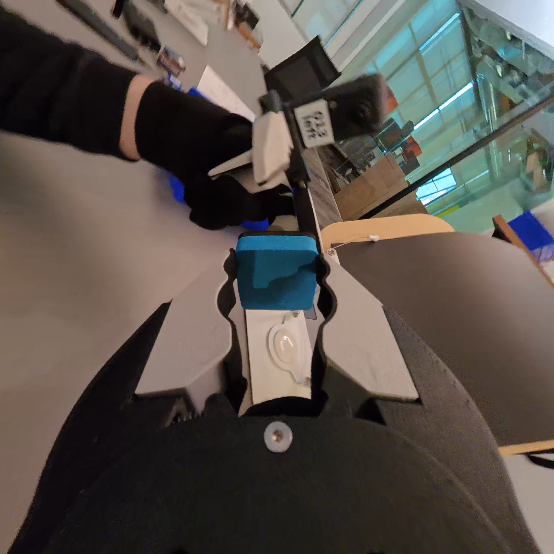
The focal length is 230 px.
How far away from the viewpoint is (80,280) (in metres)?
0.265

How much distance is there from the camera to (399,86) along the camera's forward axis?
4.465 meters

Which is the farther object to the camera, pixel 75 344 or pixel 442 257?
pixel 442 257

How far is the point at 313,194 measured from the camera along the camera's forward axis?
3106 mm

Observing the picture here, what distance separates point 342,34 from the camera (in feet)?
13.012

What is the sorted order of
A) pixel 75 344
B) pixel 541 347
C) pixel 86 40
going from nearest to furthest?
pixel 75 344 → pixel 541 347 → pixel 86 40

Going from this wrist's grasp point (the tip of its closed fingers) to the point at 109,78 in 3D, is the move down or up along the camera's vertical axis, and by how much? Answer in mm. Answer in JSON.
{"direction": "up", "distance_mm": 154}

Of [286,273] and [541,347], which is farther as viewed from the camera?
[541,347]

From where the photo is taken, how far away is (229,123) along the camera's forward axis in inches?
8.08

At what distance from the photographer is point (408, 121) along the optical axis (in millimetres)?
4883

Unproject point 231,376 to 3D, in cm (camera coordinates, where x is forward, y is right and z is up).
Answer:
(7.3, -1.4, -3.1)

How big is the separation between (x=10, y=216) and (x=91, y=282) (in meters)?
0.099

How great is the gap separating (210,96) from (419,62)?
217.60 inches

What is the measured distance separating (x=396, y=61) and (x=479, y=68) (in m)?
1.437

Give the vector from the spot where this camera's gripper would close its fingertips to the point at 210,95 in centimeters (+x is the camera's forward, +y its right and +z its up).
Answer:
(58.6, -21.1, 56.3)

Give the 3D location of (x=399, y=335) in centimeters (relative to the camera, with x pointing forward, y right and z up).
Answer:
(7.9, 4.2, -2.0)

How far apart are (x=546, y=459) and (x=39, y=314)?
219.3cm

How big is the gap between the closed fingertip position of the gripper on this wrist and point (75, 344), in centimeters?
23.9

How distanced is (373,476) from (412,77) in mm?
6284

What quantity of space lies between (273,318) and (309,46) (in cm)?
179.6

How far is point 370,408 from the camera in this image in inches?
2.44

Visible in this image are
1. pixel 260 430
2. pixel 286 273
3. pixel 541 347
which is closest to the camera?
pixel 260 430

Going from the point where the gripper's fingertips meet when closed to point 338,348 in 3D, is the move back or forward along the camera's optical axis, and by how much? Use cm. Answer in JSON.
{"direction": "back", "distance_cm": 7.8}

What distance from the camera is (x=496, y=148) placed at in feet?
13.070

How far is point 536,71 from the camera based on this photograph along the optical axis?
2989mm

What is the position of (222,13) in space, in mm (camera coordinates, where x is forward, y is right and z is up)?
(886, -208, 1003)

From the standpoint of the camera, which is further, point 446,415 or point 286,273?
point 286,273
